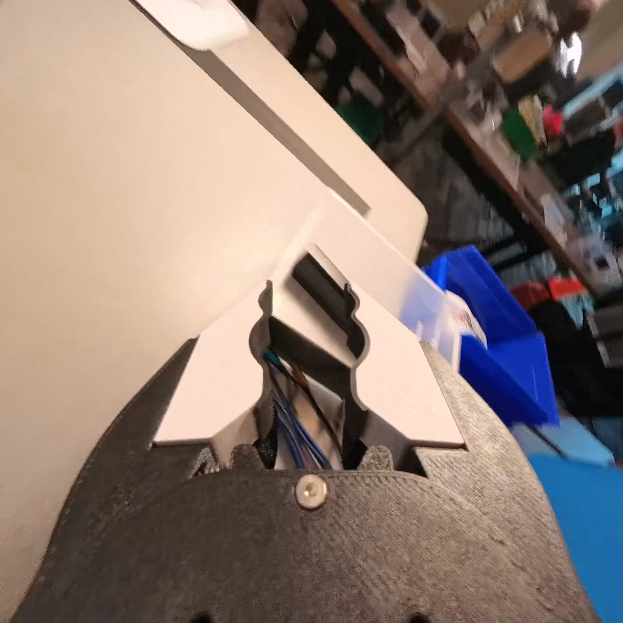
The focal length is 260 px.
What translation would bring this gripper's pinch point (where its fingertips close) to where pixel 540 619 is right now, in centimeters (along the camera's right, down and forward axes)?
(3.4, 5.8, -11.6)

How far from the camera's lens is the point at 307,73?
2002mm

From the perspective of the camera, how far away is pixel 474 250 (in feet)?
1.627

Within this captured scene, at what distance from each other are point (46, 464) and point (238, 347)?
202 millimetres

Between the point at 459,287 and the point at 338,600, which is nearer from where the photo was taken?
the point at 338,600

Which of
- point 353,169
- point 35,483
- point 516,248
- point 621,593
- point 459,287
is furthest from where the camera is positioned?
point 516,248

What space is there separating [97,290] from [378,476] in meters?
0.268

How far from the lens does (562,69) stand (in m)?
2.702

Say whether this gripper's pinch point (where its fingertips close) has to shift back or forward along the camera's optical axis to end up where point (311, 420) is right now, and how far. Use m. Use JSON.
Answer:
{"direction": "forward", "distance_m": 0.134}

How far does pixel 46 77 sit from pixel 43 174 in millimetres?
114

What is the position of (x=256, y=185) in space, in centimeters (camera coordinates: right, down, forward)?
(-7.3, -16.9, 35.1)

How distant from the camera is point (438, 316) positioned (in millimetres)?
338

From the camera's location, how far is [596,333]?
1.175 m

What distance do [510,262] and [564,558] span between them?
2553 mm

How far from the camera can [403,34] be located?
1.280 m

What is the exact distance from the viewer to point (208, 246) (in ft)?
0.951

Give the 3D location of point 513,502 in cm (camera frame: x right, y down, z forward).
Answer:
(4.1, 3.9, 5.4)

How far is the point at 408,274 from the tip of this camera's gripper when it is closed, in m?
0.194

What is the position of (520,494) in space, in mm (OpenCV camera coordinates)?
(44, 38, 55)

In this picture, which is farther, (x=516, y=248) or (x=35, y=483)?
(x=516, y=248)

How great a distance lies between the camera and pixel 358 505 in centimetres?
4.9

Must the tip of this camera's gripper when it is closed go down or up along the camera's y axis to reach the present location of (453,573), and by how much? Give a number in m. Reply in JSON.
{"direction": "down", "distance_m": 0.055}

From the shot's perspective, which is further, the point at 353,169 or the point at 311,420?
the point at 353,169

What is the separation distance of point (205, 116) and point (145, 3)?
0.548ft

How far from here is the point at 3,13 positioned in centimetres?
25.4

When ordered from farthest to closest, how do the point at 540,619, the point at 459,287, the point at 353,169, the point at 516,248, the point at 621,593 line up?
the point at 516,248 → the point at 459,287 → the point at 353,169 → the point at 621,593 → the point at 540,619

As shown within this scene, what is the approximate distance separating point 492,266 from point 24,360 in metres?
2.644
